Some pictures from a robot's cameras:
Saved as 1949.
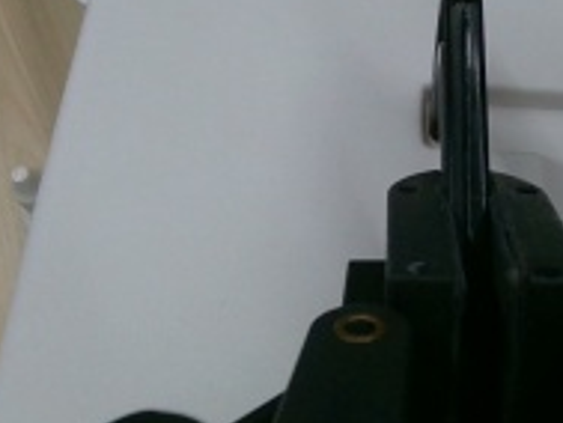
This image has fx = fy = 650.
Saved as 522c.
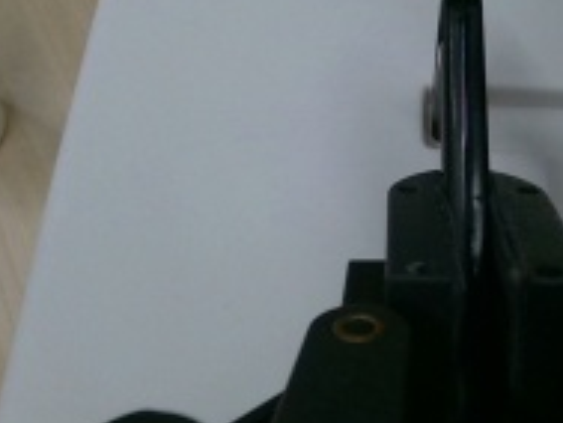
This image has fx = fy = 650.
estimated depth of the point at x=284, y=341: 110 mm.
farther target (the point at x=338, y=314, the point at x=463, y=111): The point at x=463, y=111.
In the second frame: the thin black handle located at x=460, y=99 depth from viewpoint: 94 mm.
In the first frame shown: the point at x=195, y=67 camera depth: 154 mm.
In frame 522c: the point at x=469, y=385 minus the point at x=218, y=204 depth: -47 mm.
